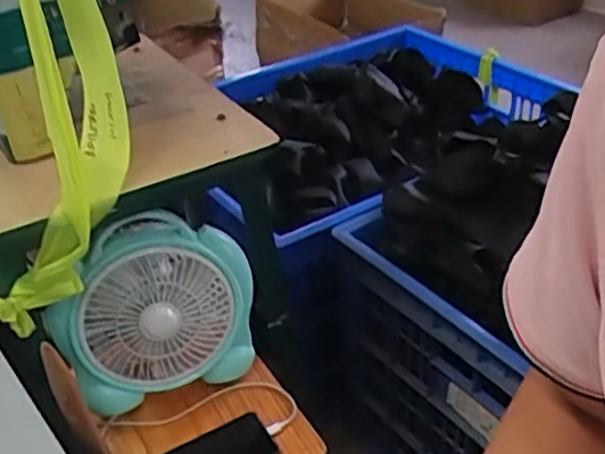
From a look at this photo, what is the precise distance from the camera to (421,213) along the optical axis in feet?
3.636

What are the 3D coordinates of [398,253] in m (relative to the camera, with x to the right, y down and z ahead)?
(0.147, 0.040, 1.079)

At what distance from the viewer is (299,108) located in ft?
5.466

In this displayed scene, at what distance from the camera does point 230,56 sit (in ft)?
6.503

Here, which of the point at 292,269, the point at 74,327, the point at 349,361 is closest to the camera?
the point at 74,327

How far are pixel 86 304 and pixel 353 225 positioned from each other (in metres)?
0.451

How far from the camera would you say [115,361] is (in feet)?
2.872

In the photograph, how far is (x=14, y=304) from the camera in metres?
0.759

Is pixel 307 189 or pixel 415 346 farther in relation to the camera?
pixel 307 189

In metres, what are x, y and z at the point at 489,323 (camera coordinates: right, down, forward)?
(0.250, 0.129, 0.935)

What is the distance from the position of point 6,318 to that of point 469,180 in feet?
2.232

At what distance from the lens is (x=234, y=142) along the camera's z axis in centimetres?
82.2

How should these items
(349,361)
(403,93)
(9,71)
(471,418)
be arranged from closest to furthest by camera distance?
(9,71) → (471,418) → (349,361) → (403,93)

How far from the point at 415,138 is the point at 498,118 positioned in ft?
0.985

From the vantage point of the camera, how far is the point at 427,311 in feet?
3.250

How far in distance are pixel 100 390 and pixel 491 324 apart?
1.660 feet

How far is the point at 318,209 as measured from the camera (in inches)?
47.70

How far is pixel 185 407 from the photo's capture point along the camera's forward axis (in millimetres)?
902

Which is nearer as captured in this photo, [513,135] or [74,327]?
[74,327]

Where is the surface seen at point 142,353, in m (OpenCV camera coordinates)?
(-0.194, 0.154, 0.881)

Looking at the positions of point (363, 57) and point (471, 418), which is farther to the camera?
point (363, 57)

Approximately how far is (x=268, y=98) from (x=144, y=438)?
935 millimetres

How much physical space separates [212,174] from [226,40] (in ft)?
3.820
